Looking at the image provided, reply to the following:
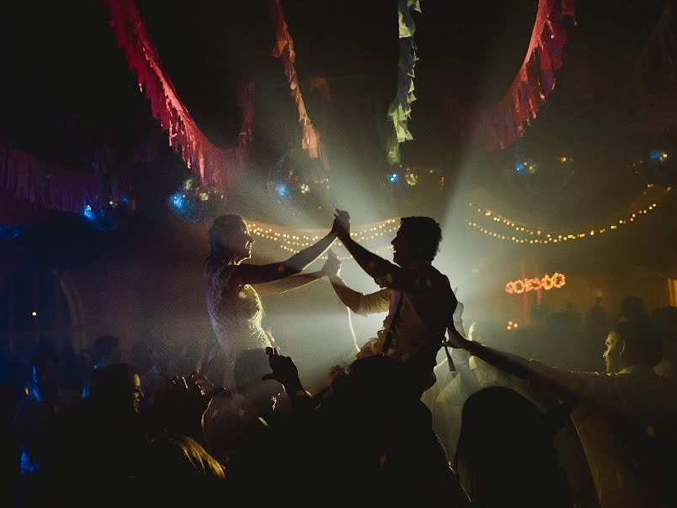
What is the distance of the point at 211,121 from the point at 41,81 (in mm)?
4648

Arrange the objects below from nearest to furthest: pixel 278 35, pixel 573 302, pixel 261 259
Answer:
pixel 278 35
pixel 261 259
pixel 573 302

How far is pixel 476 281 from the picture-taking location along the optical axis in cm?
1312

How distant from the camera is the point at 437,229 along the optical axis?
328 centimetres

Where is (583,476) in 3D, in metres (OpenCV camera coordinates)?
(1.29, 1.17, 2.85)

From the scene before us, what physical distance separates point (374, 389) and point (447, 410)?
234 cm

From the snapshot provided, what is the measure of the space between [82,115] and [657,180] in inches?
263

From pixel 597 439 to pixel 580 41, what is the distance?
4.58m

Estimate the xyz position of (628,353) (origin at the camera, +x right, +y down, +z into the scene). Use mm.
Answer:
(1849, 635, 3466)

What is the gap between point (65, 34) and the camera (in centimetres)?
362

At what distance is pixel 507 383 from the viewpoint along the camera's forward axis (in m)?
3.49

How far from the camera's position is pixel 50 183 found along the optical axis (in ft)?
17.2

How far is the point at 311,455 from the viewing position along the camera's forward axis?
1.82 m

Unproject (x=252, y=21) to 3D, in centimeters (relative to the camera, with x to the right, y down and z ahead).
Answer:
(-105, -283, 648)

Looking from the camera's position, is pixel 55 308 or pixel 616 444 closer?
pixel 616 444

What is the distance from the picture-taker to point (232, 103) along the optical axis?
8.14 metres

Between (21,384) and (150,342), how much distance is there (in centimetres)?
266

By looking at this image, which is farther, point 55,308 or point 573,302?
point 573,302

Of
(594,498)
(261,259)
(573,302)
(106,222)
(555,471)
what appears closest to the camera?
(555,471)

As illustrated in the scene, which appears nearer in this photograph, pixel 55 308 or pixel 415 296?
pixel 415 296

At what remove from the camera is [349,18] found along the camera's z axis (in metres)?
6.61

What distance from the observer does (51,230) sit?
8.96 meters

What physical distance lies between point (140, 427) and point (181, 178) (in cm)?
517
